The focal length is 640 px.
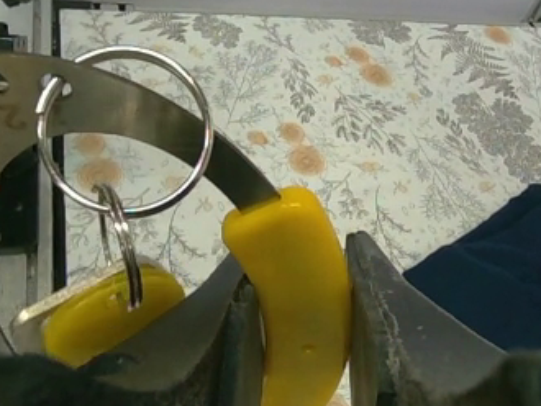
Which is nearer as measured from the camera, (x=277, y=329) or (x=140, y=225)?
(x=277, y=329)

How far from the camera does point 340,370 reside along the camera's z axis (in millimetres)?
127

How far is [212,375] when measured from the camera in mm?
78

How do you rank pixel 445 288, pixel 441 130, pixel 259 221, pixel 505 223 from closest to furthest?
pixel 259 221 → pixel 445 288 → pixel 505 223 → pixel 441 130

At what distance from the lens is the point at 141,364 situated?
2.98 inches

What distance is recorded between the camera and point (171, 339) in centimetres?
8.6

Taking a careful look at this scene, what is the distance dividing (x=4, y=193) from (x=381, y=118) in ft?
1.29

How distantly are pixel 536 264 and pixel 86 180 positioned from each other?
1.361ft

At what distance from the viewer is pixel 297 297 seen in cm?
11.1

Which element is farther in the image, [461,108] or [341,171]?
[461,108]

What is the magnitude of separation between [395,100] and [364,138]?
0.276ft

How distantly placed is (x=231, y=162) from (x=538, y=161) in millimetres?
692

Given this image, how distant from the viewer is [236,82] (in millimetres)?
704

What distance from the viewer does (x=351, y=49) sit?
78.3 centimetres

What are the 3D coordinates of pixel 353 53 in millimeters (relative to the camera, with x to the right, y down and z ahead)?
(103, -186, 781)

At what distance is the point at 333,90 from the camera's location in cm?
72.8

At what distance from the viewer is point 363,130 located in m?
0.70

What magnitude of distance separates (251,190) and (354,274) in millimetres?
29

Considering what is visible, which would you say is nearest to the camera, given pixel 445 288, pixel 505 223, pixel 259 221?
pixel 259 221

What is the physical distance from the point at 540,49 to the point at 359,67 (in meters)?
0.30

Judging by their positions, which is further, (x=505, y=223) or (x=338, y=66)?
(x=338, y=66)

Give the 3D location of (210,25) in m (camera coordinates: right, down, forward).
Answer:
(-0.071, -0.212, 0.760)

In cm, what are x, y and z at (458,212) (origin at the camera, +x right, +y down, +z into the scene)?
(19.2, 0.9, 64.5)
